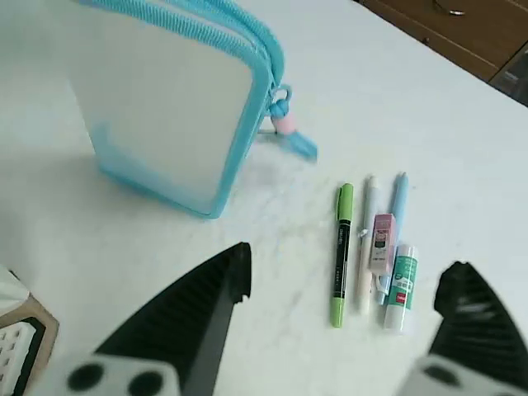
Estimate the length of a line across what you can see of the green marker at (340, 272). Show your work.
Physical size ≈ 14.3 cm
Edge pixels: (337, 328), (345, 184)
Apparent size = sqrt((345 - 337)^2 + (328 - 184)^2) = 144 px
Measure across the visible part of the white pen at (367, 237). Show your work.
Physical size ≈ 14.6 cm
Edge pixels: (362, 314), (372, 176)
Apparent size = sqrt((372 - 362)^2 + (314 - 176)^2) = 138 px
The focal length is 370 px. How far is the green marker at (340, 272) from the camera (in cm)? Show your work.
Distance from the camera = focal length * physical size / apparent size = 370 * 14.3 / 144 = 36.7 cm
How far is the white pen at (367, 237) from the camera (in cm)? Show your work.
Distance from the camera = focal length * physical size / apparent size = 370 * 14.6 / 138 = 39.1 cm
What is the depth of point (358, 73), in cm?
46.9
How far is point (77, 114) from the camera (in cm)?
40.5
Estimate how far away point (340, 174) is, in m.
0.407
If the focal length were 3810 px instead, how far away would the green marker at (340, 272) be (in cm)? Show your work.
Distance from the camera = focal length * physical size / apparent size = 3810 * 14.3 / 144 = 378.4 cm
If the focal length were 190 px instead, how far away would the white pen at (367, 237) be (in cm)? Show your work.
Distance from the camera = focal length * physical size / apparent size = 190 * 14.6 / 138 = 20.1 cm
